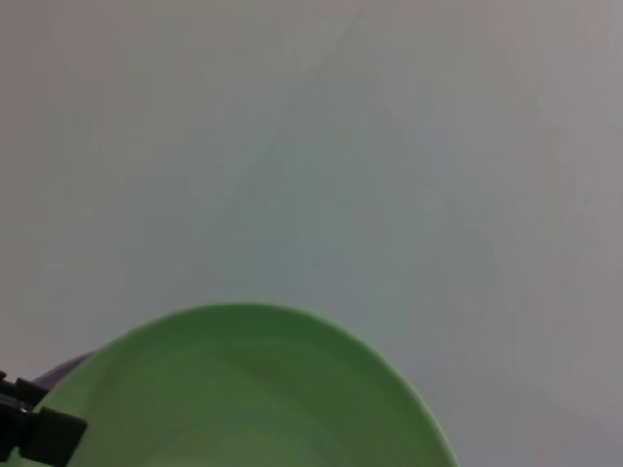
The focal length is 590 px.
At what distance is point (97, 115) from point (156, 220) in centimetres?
12.5

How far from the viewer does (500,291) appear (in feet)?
1.754

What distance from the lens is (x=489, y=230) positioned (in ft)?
1.796

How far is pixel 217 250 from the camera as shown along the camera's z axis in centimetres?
55.1

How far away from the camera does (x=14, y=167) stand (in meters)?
0.573

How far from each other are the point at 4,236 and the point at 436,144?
41.6 centimetres

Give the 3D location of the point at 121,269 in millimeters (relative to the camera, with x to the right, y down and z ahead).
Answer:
(-182, 32, 548)

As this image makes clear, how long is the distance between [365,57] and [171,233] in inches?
10.13

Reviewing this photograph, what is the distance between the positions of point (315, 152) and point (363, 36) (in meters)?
0.131

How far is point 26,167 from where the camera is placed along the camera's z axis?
0.573 meters

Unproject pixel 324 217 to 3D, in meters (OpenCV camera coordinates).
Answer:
(0.006, -0.017, 0.556)

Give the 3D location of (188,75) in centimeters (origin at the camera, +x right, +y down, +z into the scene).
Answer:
(-13.0, -16.0, 59.3)

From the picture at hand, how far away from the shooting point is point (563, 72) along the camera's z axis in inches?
22.73

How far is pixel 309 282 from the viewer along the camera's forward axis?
0.541 m

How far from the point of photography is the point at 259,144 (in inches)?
22.63

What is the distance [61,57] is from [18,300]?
24.5cm

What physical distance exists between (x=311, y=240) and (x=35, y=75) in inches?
12.78

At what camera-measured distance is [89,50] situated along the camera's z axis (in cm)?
60.1
